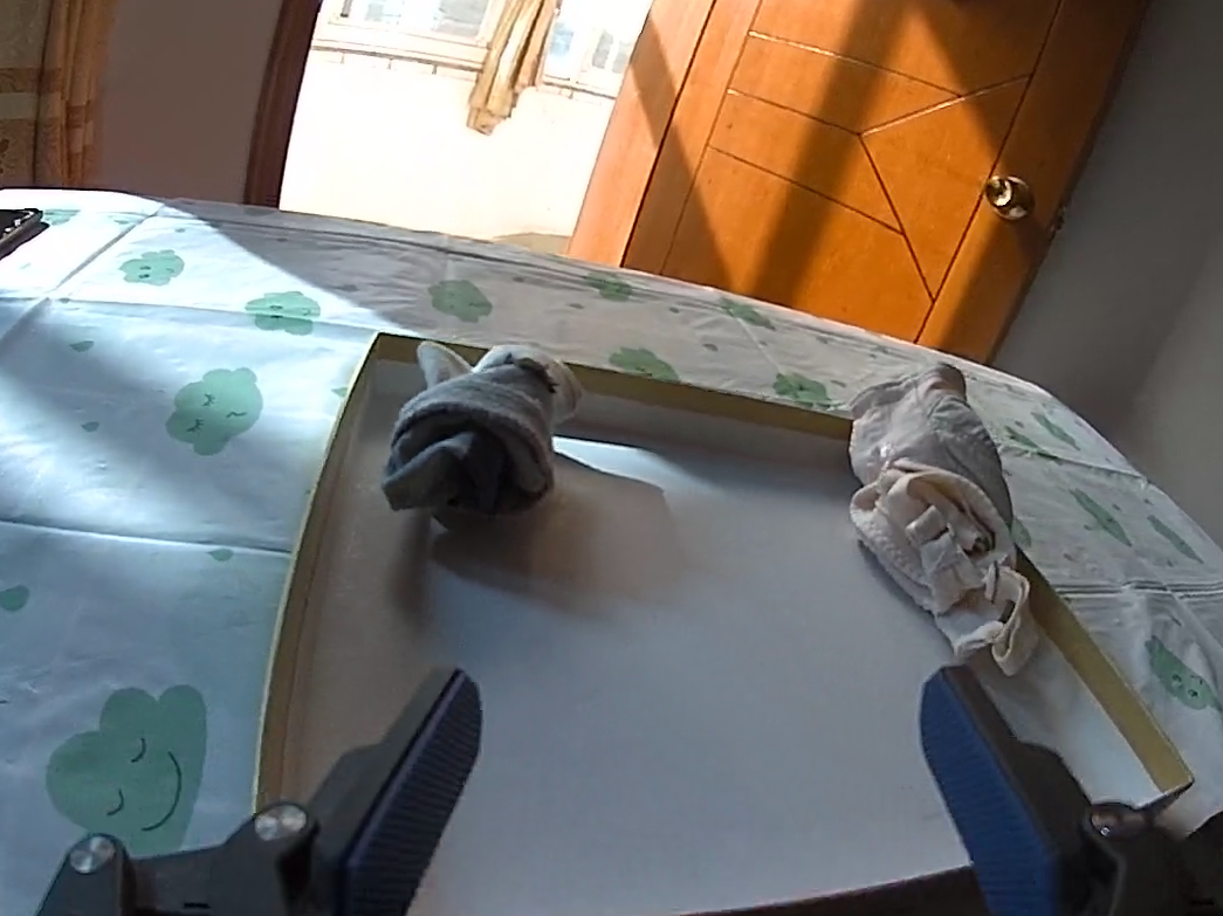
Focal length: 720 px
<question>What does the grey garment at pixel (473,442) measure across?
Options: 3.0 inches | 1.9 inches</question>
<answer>1.9 inches</answer>
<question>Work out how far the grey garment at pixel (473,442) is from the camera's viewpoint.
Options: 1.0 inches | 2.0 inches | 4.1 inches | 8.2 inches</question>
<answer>8.2 inches</answer>
